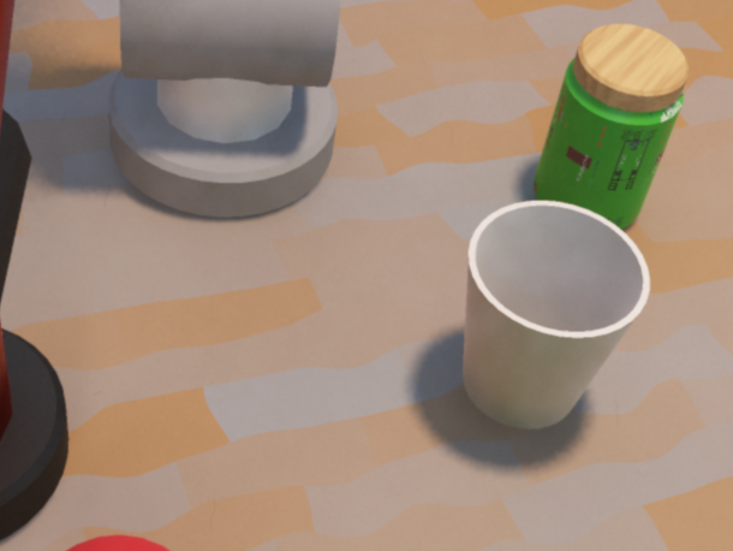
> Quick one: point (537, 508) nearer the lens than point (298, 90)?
Yes.
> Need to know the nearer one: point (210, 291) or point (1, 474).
Point (1, 474) is in front.
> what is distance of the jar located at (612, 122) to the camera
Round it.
The jar located at (612, 122) sits about 69 cm away.
